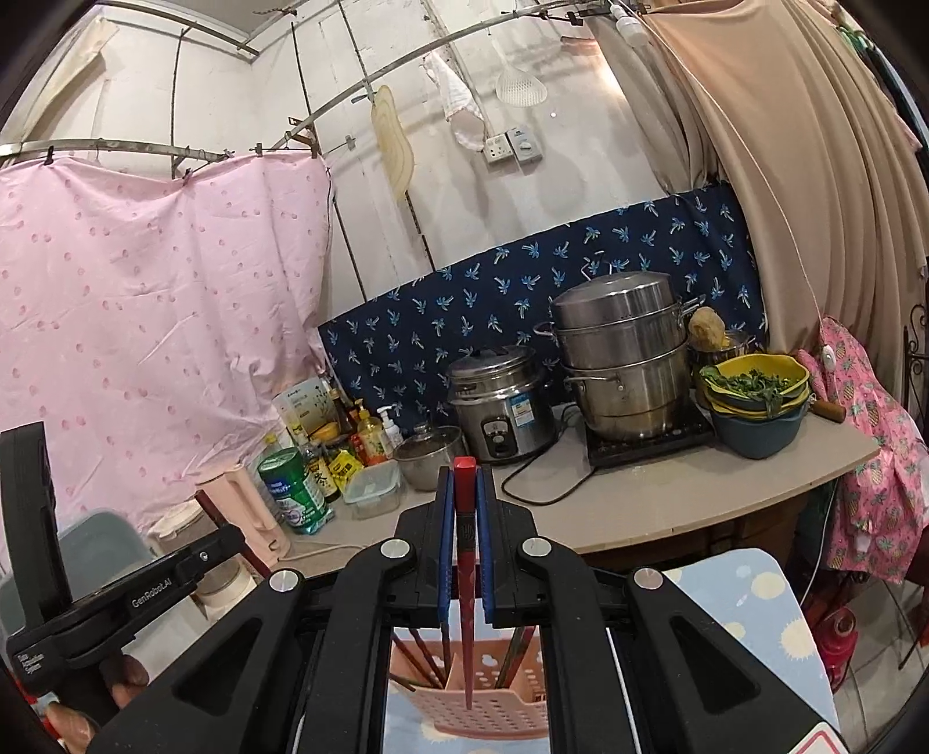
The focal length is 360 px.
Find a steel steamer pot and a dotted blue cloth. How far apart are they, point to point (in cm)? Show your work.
Steel steamer pot: pixel (498, 385), depth ≈ 83.2 cm
Dotted blue cloth: pixel (743, 587), depth ≈ 32.5 cm
Gap across the image ≈ 41.5 cm
Depth gap = 83.2 - 32.5 = 50.7 cm
Straight-line distance = √(gap across the image² + depth gap²) = √(41.5² + 50.7²) = 65.5 cm
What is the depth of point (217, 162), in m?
0.771
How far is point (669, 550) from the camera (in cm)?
58.0
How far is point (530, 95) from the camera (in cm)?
73.1
